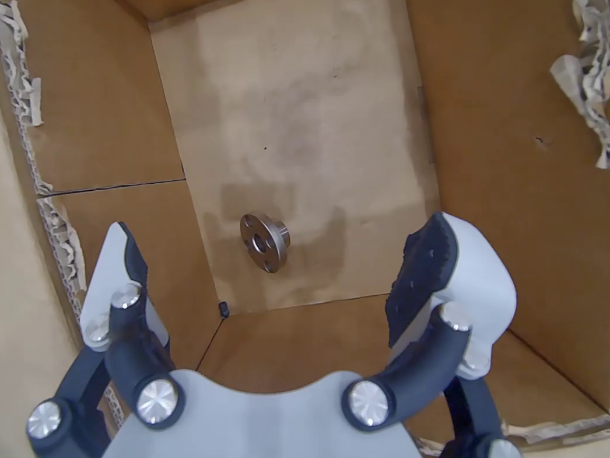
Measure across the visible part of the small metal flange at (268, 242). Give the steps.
True span ≈ 5.0 cm
Endpoints: (254, 213), (280, 268)
Apparent span = sqrt((280 - 254)^2 + (268 - 213)^2) = 61 px
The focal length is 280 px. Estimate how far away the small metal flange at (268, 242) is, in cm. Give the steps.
Depth = focal length * true span / apparent span = 280 * 5.0 / 61 = 23.0 cm
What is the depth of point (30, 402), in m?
0.132
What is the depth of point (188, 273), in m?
0.232
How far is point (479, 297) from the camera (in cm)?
7.2
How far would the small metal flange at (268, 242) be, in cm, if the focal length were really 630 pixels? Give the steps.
Depth = focal length * true span / apparent span = 630 * 5.0 / 61 = 51.6 cm
